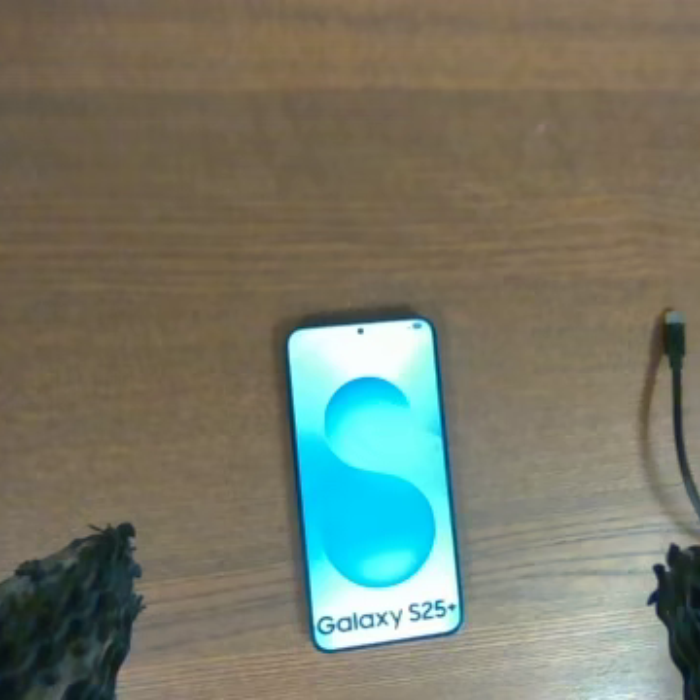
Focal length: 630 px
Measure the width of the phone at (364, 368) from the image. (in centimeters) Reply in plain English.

The estimated width of the phone at (364, 368) is 7.5 centimeters.

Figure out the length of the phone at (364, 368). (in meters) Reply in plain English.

At full length, the phone at (364, 368) measures close to 0.157 meters.

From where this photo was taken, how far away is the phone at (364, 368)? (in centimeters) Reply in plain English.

The estimated depth of the phone at (364, 368) from the camera is 31.2 centimeters.

